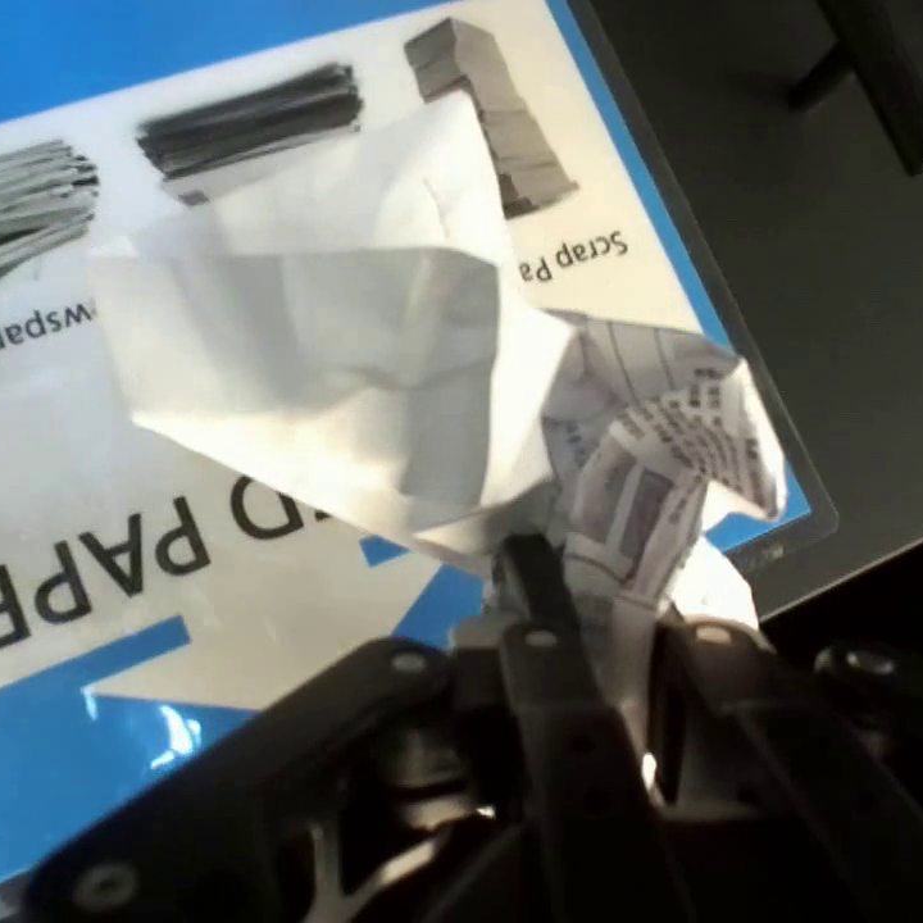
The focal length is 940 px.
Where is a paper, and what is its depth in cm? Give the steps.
Pixel: (332, 344)
Opposite edges: (191, 209), (785, 483)
Span in pixels = √((785 - 191)² + (483 - 209)²) = 654 px
Actual span ≈ 10.3 cm
Distance from the camera = focal length · actual span / span in pixels = 940 · 10.3 / 654 = 14.8 cm
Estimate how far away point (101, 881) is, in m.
0.084
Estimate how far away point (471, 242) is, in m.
0.147
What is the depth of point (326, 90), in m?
0.254
